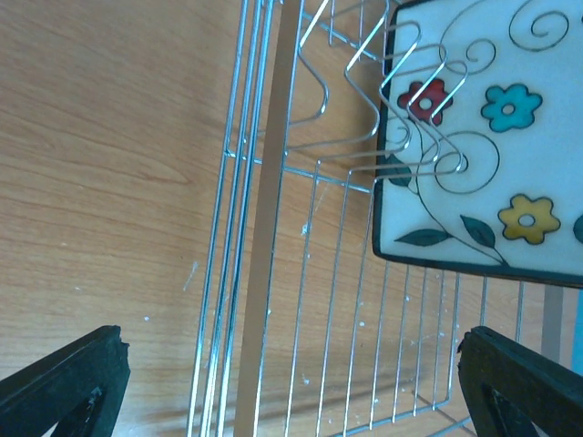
- TCP lateral offset to the floral plate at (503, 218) (cm): right 14.4
- L/R of the rack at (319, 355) w.r.t. gripper: right
- tool tip to the rack along axis (cm): 14.7
- the floral plate z distance from camera (cm): 24.2
